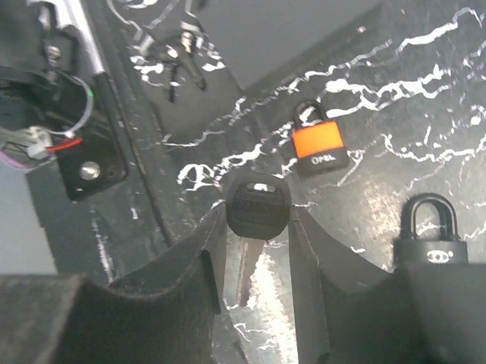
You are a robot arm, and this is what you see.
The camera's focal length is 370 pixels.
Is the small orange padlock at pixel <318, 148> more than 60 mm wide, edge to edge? no
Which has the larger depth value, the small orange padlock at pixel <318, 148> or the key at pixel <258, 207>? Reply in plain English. As for the small orange padlock at pixel <318, 148> and the key at pixel <258, 207>, the farther away is the small orange padlock.
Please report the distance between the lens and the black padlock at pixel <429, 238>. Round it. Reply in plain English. The black padlock at pixel <429, 238> appears at a camera distance of 32 cm.
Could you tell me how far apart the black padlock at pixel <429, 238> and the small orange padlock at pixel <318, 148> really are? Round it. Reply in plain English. Taking depth into account, the black padlock at pixel <429, 238> and the small orange padlock at pixel <318, 148> are 13 cm apart.
